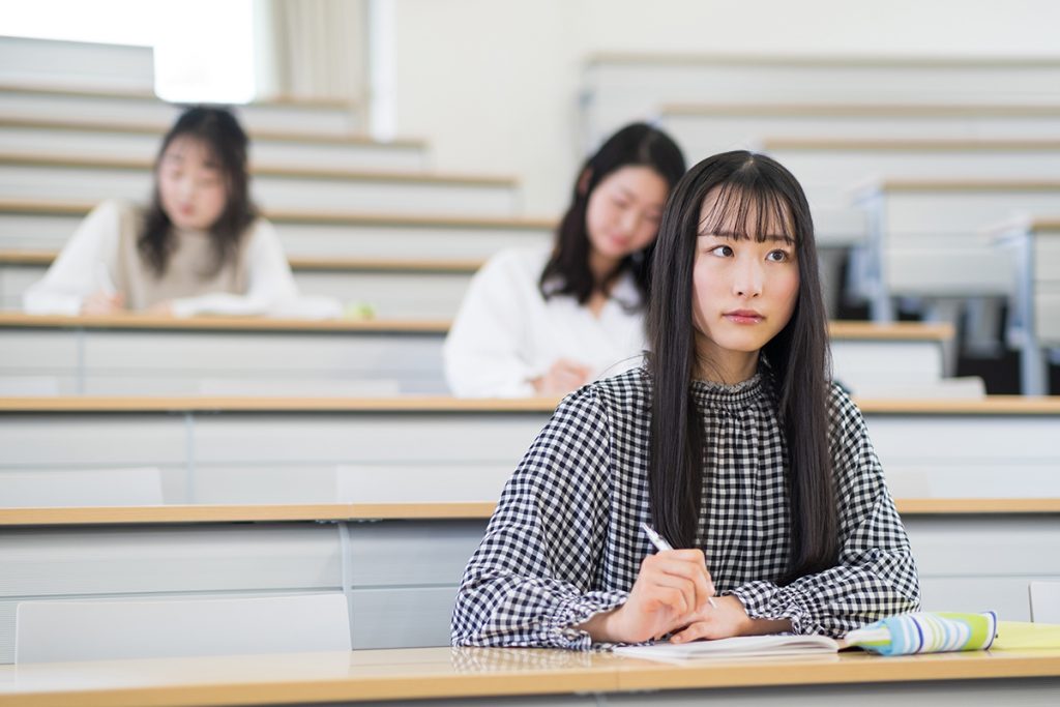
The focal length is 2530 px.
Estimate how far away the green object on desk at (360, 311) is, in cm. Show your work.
Edges: (344, 311), (375, 311)
Physical size ~ 5.6 cm
Size in pixels = 375 - 344 = 31 px
Distance from the camera = focal length * physical size / size in pixels = 2530 * 5.6 / 31 = 457.0 cm
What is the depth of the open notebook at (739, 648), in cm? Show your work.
Edges: (614, 655), (838, 642)
Physical size ~ 21.2 cm
Size in pixels = sqrt((838 - 614)**2 + (655 - 642)**2) = 224 px
Distance from the camera = focal length * physical size / size in pixels = 2530 * 21.2 / 224 = 239.4 cm
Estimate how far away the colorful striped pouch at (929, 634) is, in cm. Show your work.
Edges: (843, 638), (997, 628)
Physical size ~ 14.8 cm
Size in pixels = sqrt((997 - 843)**2 + (638 - 628)**2) = 154 px
Distance from the camera = focal length * physical size / size in pixels = 2530 * 14.8 / 154 = 243.1 cm
